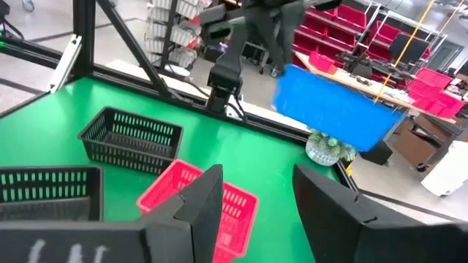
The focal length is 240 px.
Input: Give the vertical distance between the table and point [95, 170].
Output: It's 0.053 m up.
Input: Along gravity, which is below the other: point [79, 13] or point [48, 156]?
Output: Point [48, 156] is lower.
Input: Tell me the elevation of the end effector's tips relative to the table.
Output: The drop is 0.254 m.
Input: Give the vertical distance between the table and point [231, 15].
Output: It's 0.284 m up.
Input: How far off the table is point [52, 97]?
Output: Its height is 0.000 m.
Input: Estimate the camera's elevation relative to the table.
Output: It's 0.322 m up.
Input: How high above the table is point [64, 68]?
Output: Its height is 0.035 m.
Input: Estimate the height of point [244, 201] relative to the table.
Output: It's 0.043 m up.
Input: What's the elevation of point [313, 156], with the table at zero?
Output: It's 0.018 m up.
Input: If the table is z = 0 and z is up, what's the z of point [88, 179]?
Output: It's 0.038 m up.
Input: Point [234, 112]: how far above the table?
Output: It's 0.019 m up.
